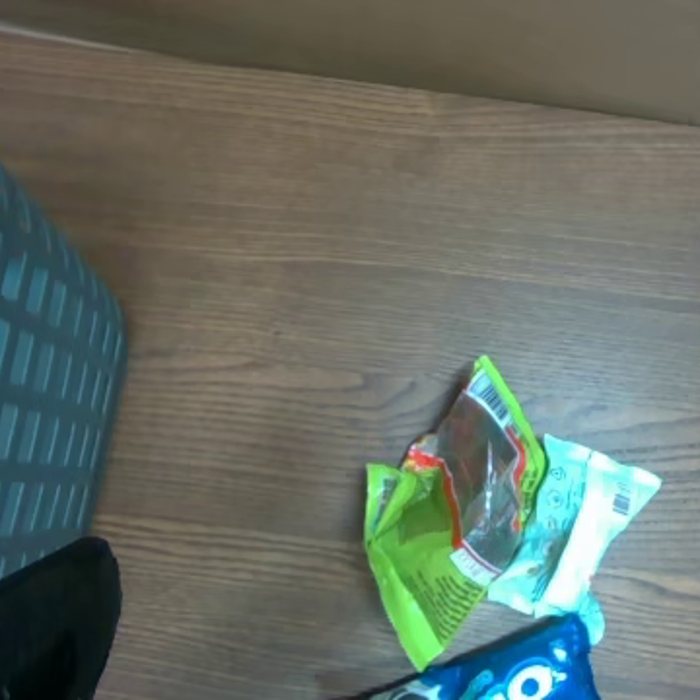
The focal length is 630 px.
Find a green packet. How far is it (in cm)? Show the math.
Position in the image: (450, 504)
Edges: (378, 585), (534, 434)
Apparent span = √((534 − 378)² + (585 − 434)²) = 217 px
True span ≈ 14.6 cm
Distance from the camera = focal length × true span ÷ apparent span = 630 × 14.6 ÷ 217 = 42.4 cm
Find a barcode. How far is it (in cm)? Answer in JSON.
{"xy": [481, 389], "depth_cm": 43.1}
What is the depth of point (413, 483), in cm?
43.7
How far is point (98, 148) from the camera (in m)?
0.519
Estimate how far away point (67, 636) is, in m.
0.072
